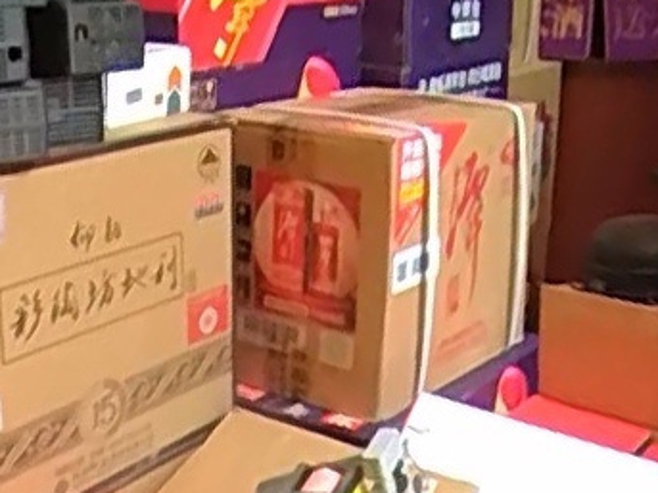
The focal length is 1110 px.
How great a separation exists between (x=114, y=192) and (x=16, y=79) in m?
0.144

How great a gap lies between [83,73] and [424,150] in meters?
0.331

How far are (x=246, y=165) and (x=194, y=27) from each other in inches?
5.65

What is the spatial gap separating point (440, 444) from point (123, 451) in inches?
11.15

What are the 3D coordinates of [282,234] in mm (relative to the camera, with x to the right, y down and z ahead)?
(-45, -11, 1090)

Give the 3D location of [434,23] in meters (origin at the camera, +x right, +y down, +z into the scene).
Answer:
(0.126, -0.265, 1.325)

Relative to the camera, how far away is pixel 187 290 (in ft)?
3.371

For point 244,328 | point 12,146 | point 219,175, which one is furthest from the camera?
point 244,328

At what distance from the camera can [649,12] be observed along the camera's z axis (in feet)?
5.530

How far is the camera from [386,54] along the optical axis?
1305mm

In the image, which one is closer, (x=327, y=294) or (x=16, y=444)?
(x=16, y=444)

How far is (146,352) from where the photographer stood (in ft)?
3.281

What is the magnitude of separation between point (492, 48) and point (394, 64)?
0.203m

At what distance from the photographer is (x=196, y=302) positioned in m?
1.042

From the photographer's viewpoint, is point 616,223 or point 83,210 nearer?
point 83,210

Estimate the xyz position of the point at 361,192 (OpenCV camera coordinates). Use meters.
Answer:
(0.030, -0.050, 1.033)

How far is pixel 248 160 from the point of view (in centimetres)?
109.4

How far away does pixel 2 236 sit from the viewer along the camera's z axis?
828 mm

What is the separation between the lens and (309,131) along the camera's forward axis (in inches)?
41.32

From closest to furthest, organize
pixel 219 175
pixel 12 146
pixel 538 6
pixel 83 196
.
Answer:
pixel 12 146, pixel 83 196, pixel 219 175, pixel 538 6

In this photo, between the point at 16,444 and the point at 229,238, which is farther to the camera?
the point at 229,238

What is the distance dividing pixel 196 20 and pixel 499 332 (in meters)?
0.485

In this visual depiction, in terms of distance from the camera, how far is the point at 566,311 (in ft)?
4.071
